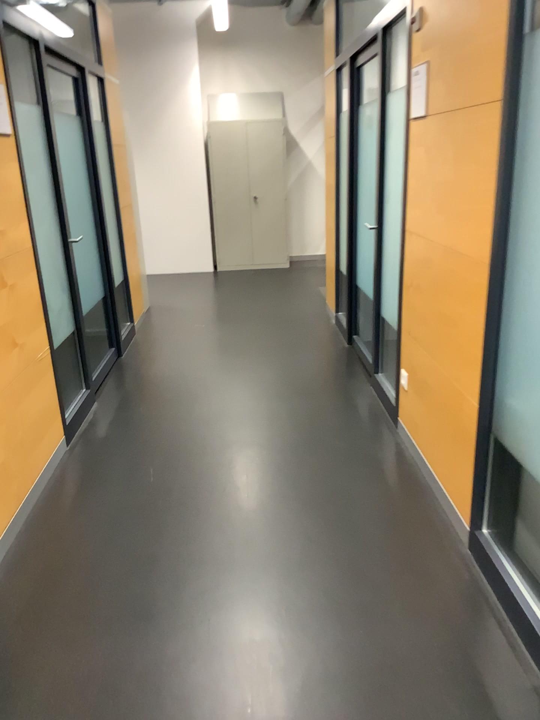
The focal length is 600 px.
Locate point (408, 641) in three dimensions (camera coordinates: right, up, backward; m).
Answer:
(0.43, -0.90, -1.85)

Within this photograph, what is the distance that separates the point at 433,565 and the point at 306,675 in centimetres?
68

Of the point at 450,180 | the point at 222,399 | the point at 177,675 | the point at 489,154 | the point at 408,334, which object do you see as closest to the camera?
the point at 177,675

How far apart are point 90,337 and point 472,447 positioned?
2.65m

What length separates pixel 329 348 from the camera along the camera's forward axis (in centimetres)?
464

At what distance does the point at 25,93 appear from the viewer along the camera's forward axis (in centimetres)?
273

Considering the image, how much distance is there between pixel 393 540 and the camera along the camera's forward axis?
2340 millimetres

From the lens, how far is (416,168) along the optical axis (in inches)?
104

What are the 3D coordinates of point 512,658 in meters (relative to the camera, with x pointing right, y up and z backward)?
(0.72, -0.91, -1.77)

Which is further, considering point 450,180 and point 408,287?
point 408,287

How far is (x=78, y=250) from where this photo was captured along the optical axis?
3635 millimetres

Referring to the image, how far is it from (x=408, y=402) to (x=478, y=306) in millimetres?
1044

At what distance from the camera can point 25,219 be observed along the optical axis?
2.72 metres

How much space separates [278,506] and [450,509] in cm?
72

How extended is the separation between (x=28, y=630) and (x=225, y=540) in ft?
2.51

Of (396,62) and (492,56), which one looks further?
(396,62)

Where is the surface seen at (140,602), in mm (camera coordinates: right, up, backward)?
(-441, -859, -2049)

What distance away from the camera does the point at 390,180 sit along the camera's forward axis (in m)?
3.31

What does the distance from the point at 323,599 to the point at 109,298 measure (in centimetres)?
309

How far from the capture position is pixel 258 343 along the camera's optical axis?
189 inches

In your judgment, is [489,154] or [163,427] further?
[163,427]

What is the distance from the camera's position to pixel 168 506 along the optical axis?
2.62m

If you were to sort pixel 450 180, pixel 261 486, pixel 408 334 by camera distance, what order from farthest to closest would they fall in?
pixel 408 334 → pixel 261 486 → pixel 450 180
